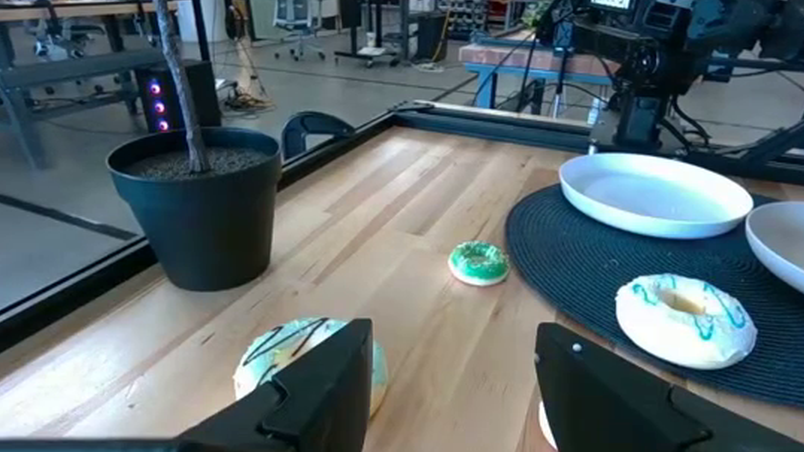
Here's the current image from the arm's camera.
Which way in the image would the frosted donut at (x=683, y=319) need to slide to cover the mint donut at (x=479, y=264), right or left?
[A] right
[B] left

B

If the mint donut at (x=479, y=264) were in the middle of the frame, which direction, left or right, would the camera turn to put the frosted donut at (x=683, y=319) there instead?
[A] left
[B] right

B

